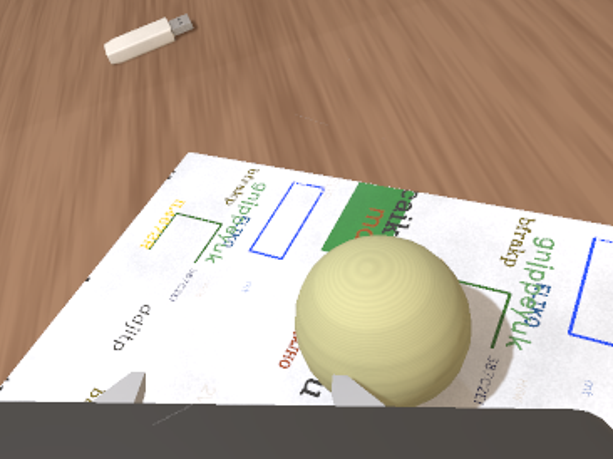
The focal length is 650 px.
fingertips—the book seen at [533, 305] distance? About 0.087 m
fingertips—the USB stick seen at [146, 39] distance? About 0.259 m
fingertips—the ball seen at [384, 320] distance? About 0.035 m
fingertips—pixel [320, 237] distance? About 0.082 m
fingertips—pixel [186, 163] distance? About 0.134 m
